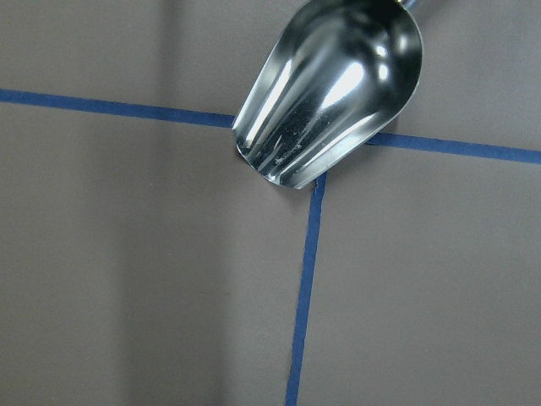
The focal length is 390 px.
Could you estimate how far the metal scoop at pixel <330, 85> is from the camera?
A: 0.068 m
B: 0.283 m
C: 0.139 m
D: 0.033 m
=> B
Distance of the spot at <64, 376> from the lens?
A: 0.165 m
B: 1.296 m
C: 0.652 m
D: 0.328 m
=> D
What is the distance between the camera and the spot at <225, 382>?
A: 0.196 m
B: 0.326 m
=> B
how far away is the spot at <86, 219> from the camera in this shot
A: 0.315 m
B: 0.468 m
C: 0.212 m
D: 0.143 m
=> A
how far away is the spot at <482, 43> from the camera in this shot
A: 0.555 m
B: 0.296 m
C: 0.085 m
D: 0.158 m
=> B
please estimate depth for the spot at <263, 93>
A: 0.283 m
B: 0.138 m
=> A
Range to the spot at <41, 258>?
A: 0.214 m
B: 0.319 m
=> B
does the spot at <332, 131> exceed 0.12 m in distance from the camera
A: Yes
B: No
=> A
